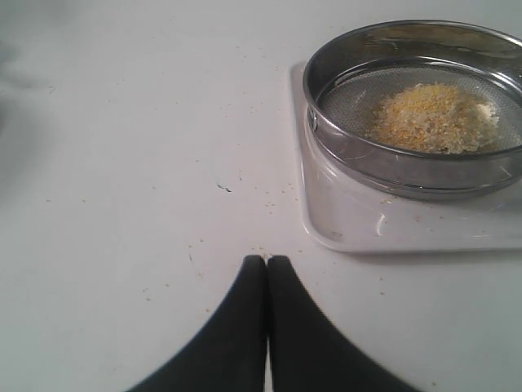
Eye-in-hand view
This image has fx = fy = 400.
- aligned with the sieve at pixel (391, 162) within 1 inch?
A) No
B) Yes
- A
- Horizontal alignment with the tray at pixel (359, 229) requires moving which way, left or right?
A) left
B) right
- B
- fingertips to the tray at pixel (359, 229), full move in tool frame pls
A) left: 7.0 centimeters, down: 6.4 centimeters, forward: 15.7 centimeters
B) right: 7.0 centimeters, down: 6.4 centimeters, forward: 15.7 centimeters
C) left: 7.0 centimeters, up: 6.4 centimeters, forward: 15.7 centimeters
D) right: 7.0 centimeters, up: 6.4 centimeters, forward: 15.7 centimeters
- B
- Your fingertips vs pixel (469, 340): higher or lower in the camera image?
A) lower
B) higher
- B
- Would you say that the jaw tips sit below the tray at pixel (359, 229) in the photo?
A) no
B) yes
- B
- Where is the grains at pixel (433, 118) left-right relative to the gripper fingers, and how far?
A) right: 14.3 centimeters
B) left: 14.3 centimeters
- A
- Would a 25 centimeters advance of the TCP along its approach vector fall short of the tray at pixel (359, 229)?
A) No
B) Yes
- A
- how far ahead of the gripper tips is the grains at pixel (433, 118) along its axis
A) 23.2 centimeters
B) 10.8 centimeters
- A
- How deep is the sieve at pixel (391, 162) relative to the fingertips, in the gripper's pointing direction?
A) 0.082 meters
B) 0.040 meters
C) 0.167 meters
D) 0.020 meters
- C
